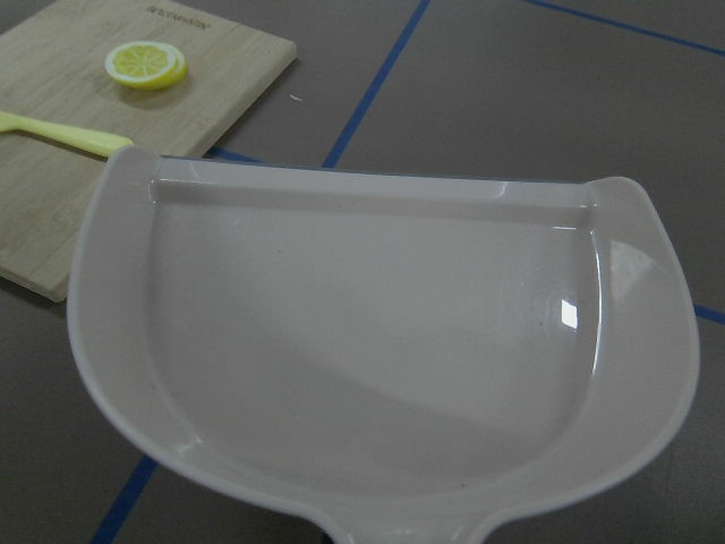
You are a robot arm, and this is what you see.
**Question:** Depth comparison between the point at (189, 217) and the point at (579, 50): which is farther?
**Answer:** The point at (579, 50)

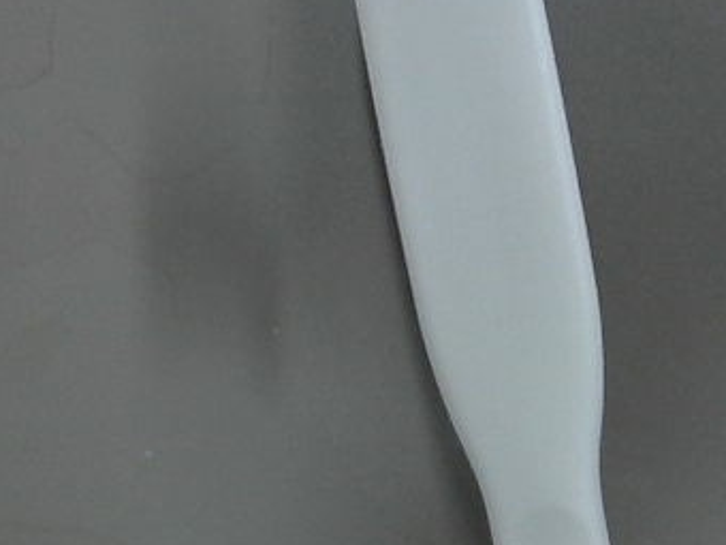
**Question:** Depth comparison between the point at (404, 3) and the point at (120, 24): which is farther?
**Answer:** The point at (120, 24)

